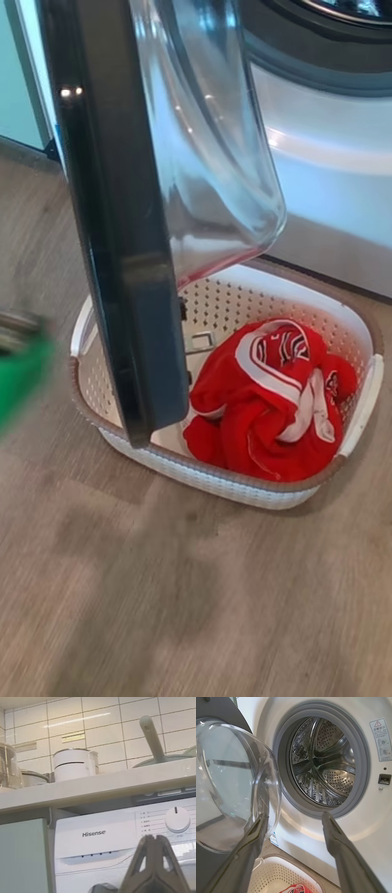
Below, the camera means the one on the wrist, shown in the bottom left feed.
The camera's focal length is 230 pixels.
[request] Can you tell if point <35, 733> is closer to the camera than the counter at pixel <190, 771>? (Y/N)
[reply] N
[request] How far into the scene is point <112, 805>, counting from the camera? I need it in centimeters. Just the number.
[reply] 54.4
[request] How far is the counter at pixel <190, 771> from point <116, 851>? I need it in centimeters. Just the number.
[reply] 23.1
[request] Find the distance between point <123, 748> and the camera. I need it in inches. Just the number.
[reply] 45.7
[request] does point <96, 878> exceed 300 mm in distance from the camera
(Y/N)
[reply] Y
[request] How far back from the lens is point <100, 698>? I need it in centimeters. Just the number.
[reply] 127.8
